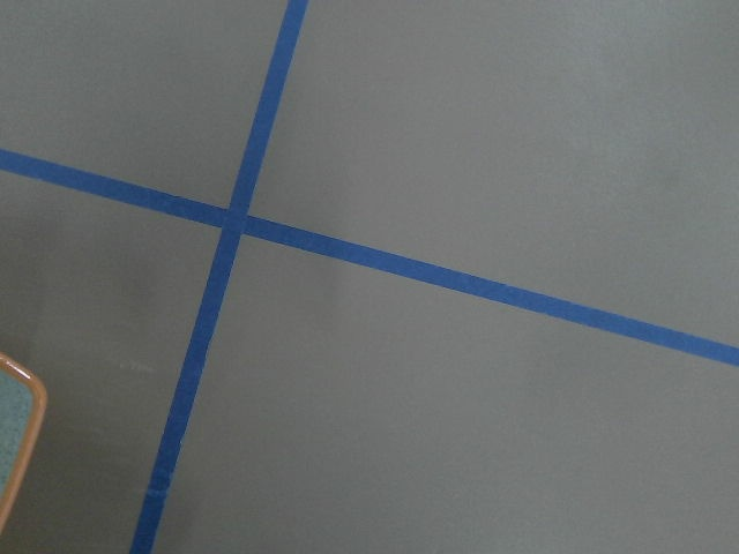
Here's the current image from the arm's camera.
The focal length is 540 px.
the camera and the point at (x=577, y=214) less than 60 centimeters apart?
yes
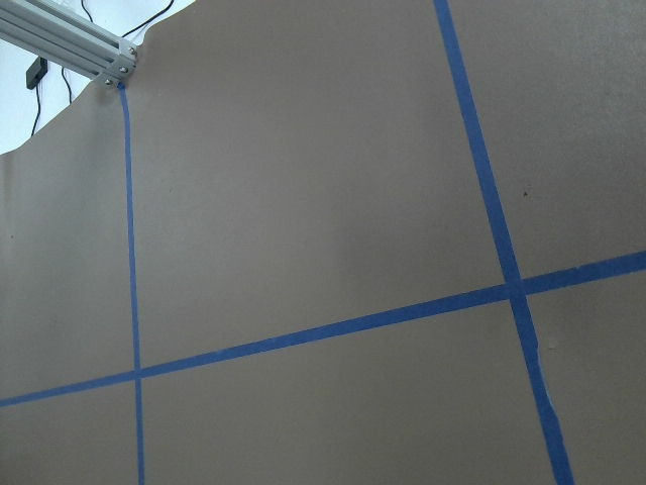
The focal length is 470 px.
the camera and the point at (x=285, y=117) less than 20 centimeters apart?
no
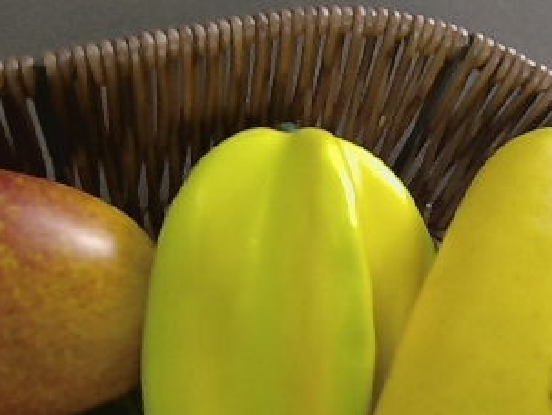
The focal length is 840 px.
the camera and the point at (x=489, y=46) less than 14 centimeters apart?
no
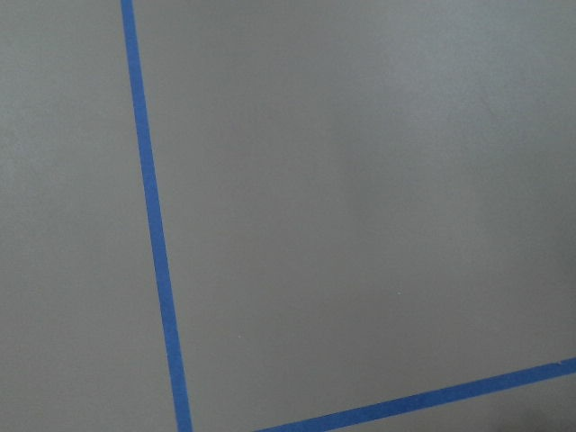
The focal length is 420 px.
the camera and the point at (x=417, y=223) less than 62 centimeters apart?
yes
